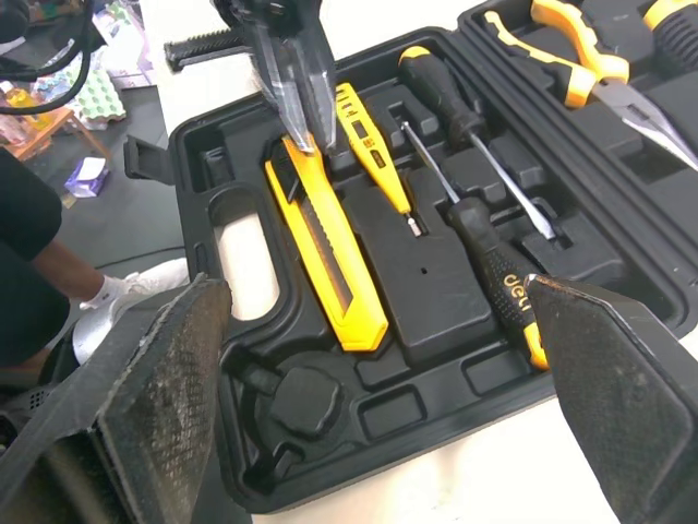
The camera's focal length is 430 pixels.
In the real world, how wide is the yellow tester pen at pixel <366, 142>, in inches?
0.6 in
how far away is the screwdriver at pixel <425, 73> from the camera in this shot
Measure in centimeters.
25.2 cm
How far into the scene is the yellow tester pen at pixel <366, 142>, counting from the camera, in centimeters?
24.0 cm
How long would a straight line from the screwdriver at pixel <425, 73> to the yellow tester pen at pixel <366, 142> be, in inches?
2.3 in
